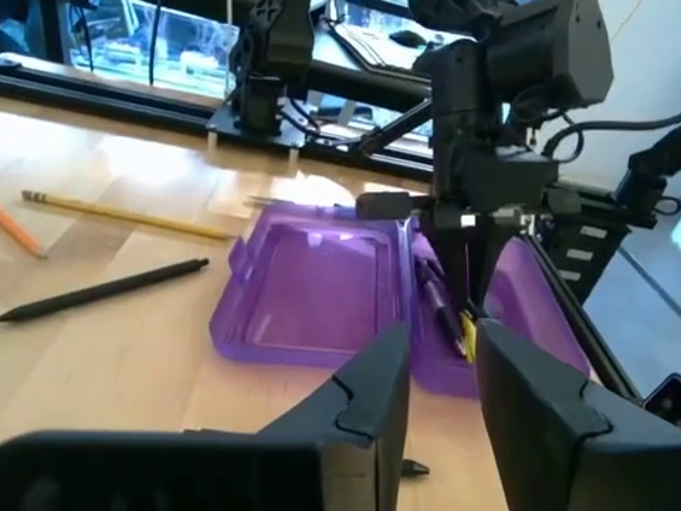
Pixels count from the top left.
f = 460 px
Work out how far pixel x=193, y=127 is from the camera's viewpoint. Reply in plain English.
The camera is separated from pixel x=193, y=127 by 0.637 metres.

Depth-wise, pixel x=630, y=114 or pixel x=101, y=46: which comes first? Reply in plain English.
Of pixel x=630, y=114 and pixel x=101, y=46, the shallower in depth is pixel x=101, y=46.

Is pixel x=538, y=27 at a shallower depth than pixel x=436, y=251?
yep

